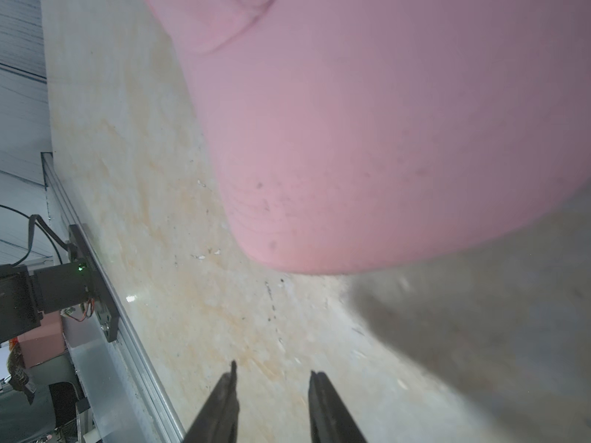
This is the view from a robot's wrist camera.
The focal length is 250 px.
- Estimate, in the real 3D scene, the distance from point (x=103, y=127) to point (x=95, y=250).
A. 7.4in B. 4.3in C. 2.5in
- A
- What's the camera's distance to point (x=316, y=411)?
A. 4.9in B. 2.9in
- B
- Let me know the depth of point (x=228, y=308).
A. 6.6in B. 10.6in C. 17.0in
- A
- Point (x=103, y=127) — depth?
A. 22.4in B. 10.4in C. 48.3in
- B
